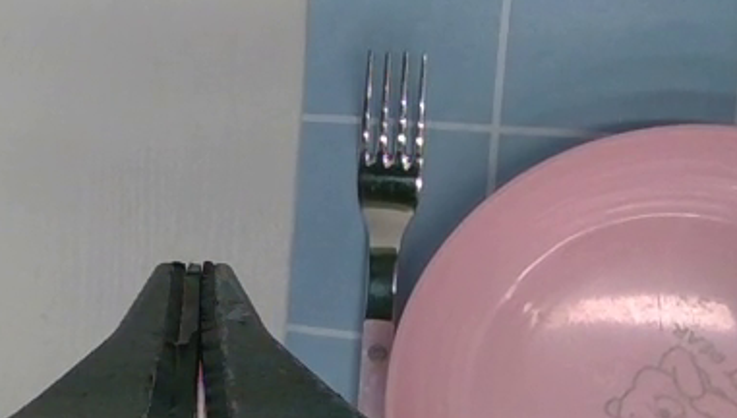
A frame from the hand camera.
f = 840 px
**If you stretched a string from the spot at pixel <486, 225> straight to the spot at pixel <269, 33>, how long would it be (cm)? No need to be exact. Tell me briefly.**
Approximately 11 centimetres.

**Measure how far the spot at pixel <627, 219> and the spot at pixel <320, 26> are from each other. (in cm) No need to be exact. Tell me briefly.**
Somewhere around 13 centimetres.

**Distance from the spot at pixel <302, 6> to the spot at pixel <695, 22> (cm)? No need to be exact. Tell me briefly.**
Best guess: 14 centimetres.

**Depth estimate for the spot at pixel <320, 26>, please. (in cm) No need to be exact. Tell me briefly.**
About 33 centimetres from the camera.

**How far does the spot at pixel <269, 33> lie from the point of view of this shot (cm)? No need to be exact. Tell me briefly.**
The camera is 33 centimetres from the spot at pixel <269, 33>.

